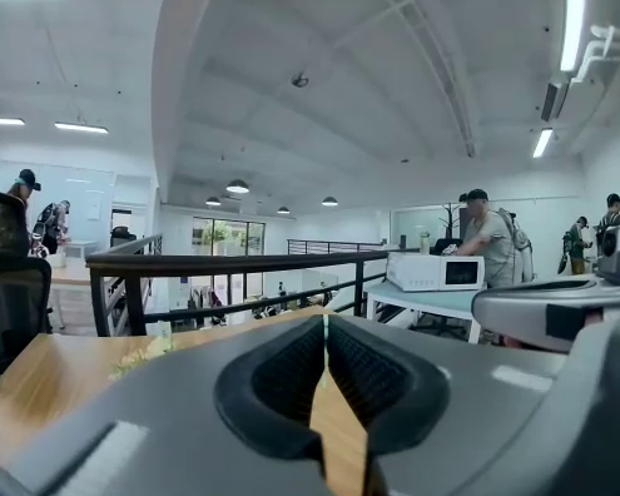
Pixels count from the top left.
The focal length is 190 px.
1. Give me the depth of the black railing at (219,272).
0.81 m
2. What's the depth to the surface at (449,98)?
2.02 m
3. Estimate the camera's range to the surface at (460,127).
2.67 m
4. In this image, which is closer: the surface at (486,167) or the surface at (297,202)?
the surface at (486,167)
